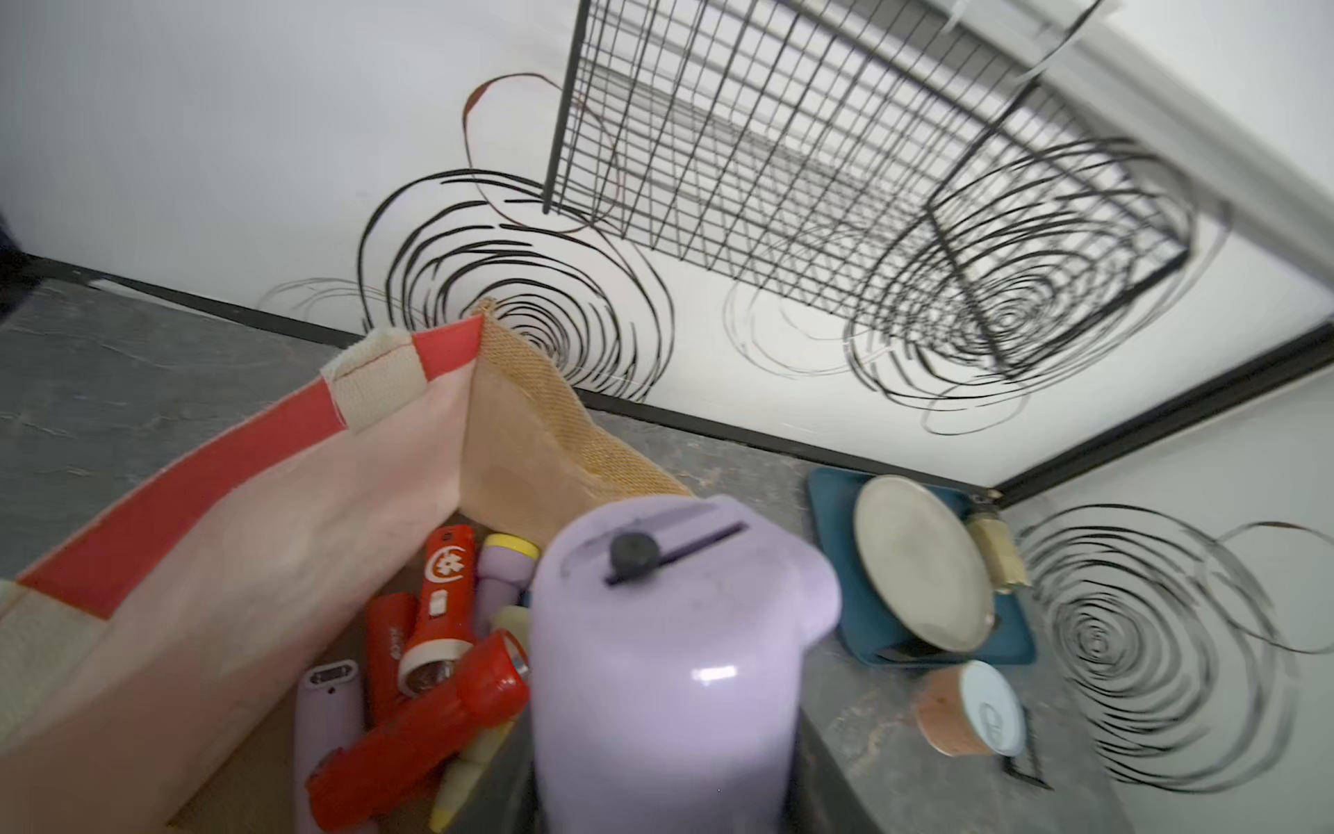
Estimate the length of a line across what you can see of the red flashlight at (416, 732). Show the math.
Real span ≈ 3.7 cm
Edges: (399, 708), (439, 762)
Span in the image = √((439 − 399)² + (762 − 708)²) = 67 px
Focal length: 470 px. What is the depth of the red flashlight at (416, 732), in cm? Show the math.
Distance = focal length × real span ÷ span in the image = 470 × 3.7 ÷ 67 = 26.0 cm
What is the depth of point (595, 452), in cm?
23.3
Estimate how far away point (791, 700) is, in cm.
6.0
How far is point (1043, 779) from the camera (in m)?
0.497
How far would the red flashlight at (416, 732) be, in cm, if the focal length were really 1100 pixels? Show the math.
Distance = focal length × real span ÷ span in the image = 1100 × 3.7 ÷ 67 = 60.7 cm
